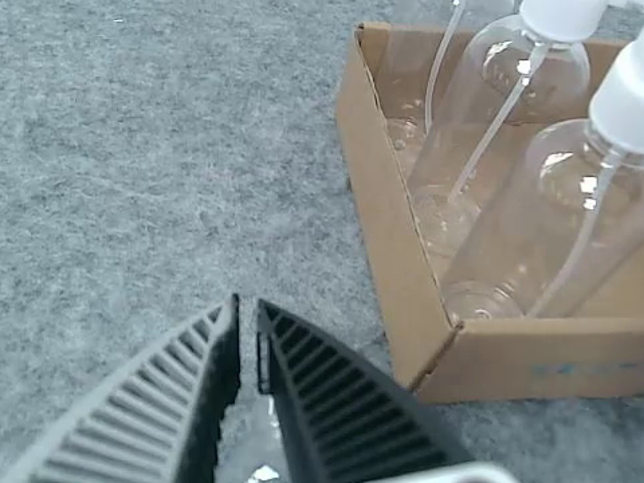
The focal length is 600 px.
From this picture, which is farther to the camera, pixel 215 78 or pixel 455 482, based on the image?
pixel 215 78

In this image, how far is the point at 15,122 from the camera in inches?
8.90

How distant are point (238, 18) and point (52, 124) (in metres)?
0.096

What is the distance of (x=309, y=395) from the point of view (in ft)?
0.336

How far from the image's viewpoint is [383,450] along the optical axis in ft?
0.292

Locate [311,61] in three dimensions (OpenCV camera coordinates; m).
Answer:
(-0.004, -0.080, 0.264)

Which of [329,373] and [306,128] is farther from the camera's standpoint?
[306,128]

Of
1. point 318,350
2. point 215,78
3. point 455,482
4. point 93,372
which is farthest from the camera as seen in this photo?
point 215,78

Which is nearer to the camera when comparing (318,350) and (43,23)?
(318,350)

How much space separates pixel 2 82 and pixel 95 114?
4.1 cm

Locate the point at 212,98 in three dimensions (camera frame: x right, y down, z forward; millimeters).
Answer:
(-45, -59, 245)

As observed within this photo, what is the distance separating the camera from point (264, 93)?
251 mm

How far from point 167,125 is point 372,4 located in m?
0.123

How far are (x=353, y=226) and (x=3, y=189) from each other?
12.5 centimetres

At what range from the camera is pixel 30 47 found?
24.6 cm

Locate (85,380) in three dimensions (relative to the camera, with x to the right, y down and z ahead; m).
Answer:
(-0.071, 0.041, 0.181)

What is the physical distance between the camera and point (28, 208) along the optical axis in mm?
208

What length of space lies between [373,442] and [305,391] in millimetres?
17

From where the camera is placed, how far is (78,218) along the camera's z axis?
8.23 inches

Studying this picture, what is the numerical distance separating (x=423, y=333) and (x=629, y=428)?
0.263 ft

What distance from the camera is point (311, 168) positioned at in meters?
0.234

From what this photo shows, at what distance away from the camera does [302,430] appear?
0.317 feet

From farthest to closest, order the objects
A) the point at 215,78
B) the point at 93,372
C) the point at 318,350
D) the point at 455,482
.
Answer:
1. the point at 215,78
2. the point at 93,372
3. the point at 318,350
4. the point at 455,482
